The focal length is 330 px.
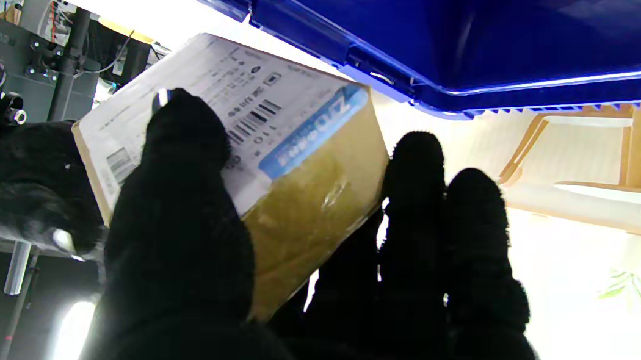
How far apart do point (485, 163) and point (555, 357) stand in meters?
0.332

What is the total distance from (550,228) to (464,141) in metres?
0.233

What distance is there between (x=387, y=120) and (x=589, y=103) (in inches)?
22.92

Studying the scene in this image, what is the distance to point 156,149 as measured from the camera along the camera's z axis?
7.7 cm

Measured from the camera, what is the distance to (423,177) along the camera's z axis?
11.3 centimetres

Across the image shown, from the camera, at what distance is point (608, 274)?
44.0 cm

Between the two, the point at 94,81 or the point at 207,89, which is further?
the point at 94,81

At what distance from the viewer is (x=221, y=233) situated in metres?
0.066

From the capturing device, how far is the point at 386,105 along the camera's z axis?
0.763 meters

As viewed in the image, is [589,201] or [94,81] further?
[94,81]

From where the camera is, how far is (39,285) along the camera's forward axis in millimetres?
3470

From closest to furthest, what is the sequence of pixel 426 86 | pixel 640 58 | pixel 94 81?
pixel 640 58 → pixel 426 86 → pixel 94 81

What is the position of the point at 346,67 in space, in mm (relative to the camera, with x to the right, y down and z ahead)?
(19, -81, 239)

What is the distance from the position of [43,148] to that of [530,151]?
66.5cm

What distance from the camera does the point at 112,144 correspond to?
12.9 cm

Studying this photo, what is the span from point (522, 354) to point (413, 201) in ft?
0.175

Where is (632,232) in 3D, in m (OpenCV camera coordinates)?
(0.431, 0.073, 0.443)

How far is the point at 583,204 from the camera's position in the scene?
49.7 centimetres

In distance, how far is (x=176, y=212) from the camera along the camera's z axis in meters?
0.065

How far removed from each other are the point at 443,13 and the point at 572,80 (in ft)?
0.363

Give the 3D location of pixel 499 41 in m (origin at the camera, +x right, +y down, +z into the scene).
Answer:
(0.129, -0.100, 0.237)

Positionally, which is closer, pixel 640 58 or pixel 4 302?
pixel 640 58

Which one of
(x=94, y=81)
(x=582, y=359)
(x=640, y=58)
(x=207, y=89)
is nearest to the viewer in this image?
(x=207, y=89)
